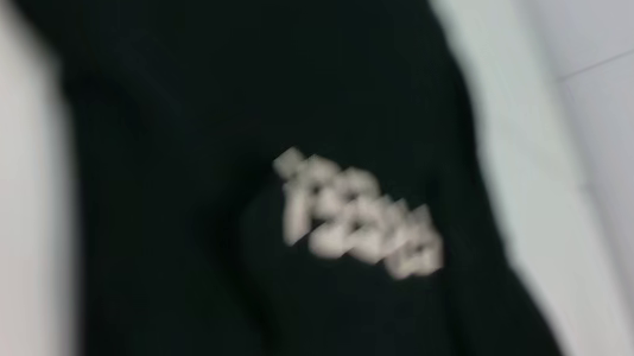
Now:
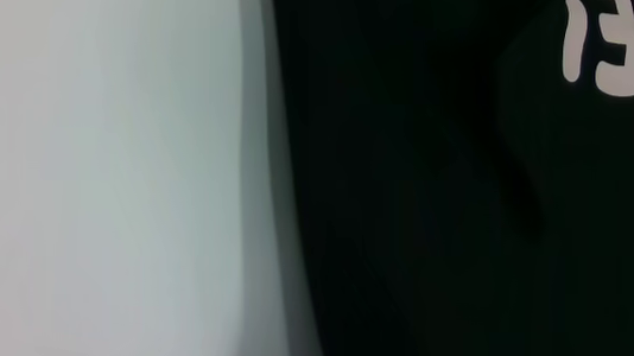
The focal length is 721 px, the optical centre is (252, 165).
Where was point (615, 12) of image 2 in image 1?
[319, 198]
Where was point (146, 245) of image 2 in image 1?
out of view
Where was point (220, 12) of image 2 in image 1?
[18, 175]
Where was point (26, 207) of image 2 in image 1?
out of view
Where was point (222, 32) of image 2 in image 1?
[20, 190]
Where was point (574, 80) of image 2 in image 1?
[291, 246]
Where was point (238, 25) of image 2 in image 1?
[33, 186]
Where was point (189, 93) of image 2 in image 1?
out of view
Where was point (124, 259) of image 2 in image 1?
out of view
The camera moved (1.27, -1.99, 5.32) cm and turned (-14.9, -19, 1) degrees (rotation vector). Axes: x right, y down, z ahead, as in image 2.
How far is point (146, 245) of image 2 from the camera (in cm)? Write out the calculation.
Match in image 1: out of view, so can't triangulate
Estimated depth ≈ 17.3 cm
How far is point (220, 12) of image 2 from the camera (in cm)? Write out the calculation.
Match in image 1: (18, 175)
Lens distortion: small
With the camera's turn undone = (18, 175) rotated by (14.9, 19, -1) degrees = (262, -12)
Disparity in x = 262 - 220 = 42 px
Pixels from centre = 262 - 252 = 10 px
Depth = (focal length * move right - pixels from centre * move ahead) / disparity = (721 * 1.27 - 10 * 5.32) / 42 = (915.67 - 53.2) / 42 = 862.47 / 42 = 20.5 cm
